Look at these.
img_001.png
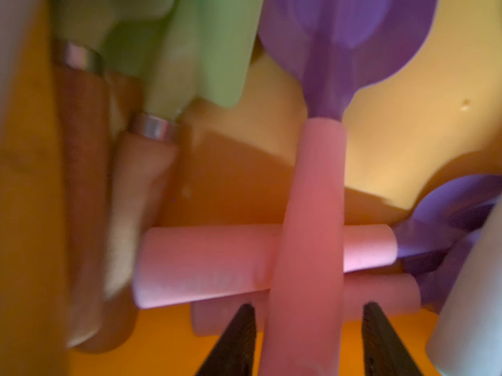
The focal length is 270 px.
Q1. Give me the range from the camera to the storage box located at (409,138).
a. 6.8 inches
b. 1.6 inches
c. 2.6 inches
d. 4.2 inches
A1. d

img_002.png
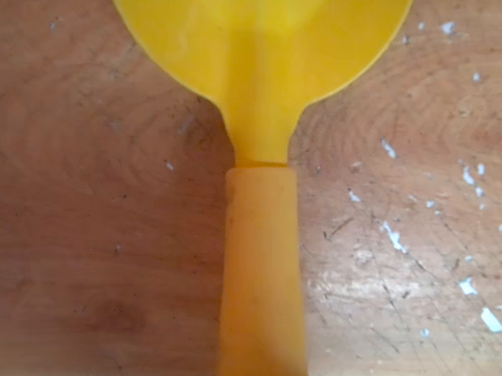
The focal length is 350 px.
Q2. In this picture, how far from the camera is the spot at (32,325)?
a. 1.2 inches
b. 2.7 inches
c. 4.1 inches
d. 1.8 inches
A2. c

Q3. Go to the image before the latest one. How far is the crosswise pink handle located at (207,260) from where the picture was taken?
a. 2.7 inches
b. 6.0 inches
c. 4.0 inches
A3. c

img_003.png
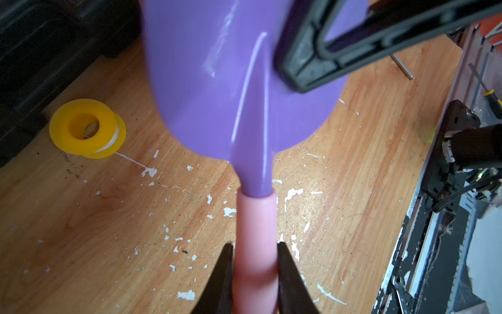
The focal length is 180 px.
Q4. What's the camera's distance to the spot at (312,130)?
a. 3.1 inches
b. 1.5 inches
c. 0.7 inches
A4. a

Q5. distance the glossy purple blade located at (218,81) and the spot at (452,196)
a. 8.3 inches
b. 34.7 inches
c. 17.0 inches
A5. c

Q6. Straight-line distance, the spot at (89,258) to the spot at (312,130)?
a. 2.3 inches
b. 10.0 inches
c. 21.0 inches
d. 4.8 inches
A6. b

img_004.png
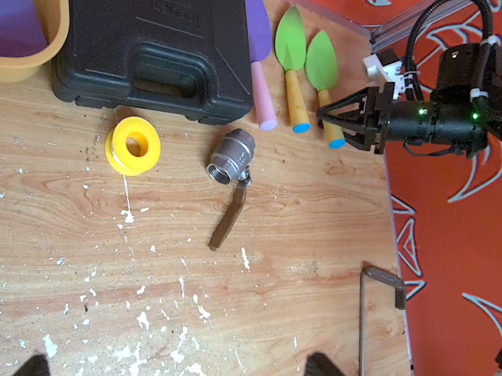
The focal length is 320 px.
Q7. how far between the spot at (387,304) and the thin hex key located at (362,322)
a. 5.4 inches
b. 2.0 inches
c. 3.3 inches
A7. c

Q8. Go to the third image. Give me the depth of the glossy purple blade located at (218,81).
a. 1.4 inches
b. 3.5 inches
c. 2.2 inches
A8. c

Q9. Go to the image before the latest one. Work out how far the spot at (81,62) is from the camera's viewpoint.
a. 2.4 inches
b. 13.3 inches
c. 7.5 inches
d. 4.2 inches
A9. c

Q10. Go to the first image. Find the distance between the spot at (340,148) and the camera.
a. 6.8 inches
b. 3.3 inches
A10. b

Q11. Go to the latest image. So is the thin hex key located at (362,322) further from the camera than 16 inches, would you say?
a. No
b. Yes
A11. b

